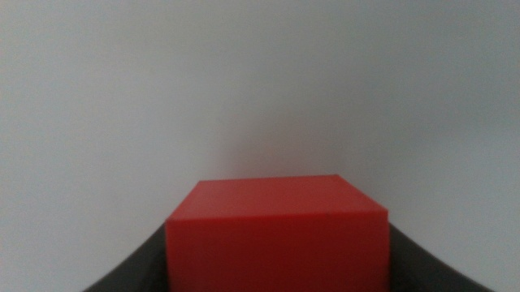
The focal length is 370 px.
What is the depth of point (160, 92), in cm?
14.7
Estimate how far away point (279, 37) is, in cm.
14.7
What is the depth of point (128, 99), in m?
0.15
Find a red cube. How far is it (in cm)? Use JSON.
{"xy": [273, 234], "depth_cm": 9.3}
